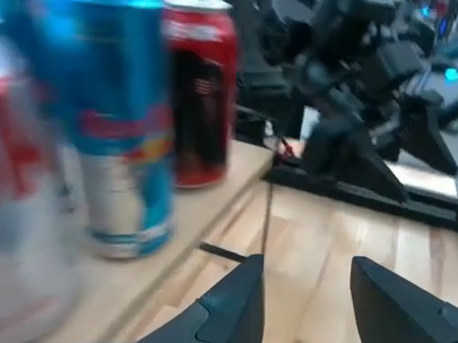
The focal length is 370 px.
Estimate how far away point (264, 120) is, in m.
0.555
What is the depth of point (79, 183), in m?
0.179
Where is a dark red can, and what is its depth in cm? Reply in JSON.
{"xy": [198, 23], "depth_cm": 20.6}
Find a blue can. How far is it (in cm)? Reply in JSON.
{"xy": [118, 61], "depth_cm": 15.3}
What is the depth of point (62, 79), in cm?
15.3
